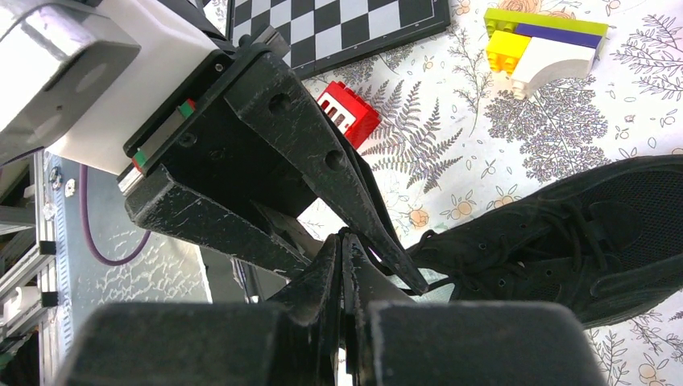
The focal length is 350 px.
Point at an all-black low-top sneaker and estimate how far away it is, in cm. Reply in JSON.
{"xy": [577, 247], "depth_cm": 20.8}
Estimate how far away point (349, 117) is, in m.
0.36
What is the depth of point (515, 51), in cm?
29.3
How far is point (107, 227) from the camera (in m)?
0.61
